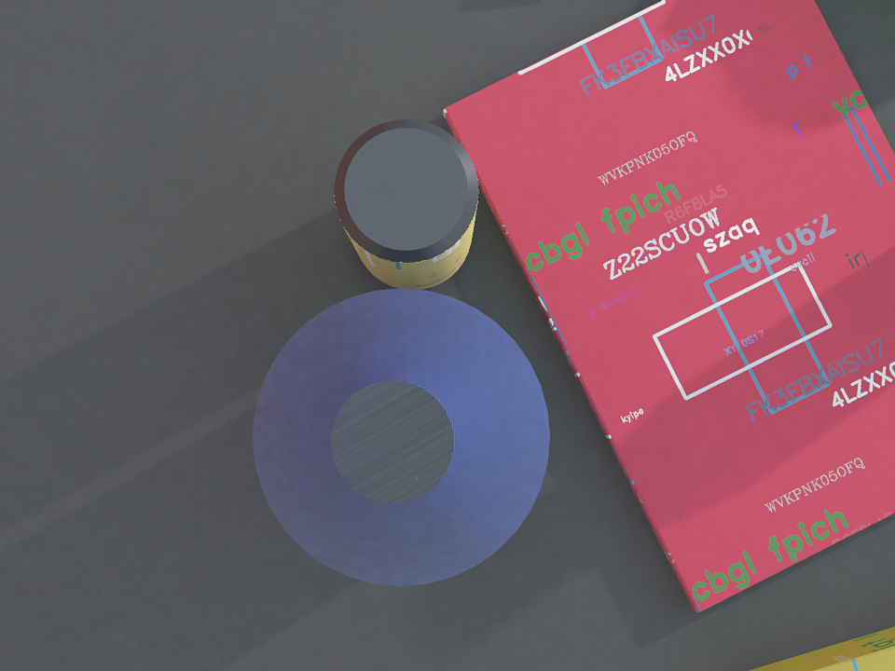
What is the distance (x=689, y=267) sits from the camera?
0.667m

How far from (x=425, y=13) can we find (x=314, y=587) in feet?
0.870

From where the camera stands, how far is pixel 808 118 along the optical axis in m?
0.671

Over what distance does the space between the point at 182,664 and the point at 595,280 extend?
9.91 inches

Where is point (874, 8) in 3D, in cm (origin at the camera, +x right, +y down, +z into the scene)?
(19.6, -14.9, 68.6)

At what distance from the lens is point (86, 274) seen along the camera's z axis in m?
0.679

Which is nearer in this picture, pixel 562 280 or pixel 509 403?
pixel 509 403

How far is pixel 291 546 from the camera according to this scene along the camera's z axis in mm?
673

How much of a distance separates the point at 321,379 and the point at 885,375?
1.118 ft

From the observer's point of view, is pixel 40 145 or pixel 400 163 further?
pixel 40 145

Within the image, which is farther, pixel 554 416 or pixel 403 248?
pixel 554 416

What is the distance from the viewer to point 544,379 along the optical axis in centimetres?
67.7

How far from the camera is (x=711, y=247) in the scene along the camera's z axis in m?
0.667

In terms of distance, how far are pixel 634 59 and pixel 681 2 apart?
34 mm

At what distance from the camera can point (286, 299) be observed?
0.679m

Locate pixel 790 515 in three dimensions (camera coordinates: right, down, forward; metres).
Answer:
(0.151, 0.080, 0.662)

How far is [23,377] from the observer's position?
0.677 metres
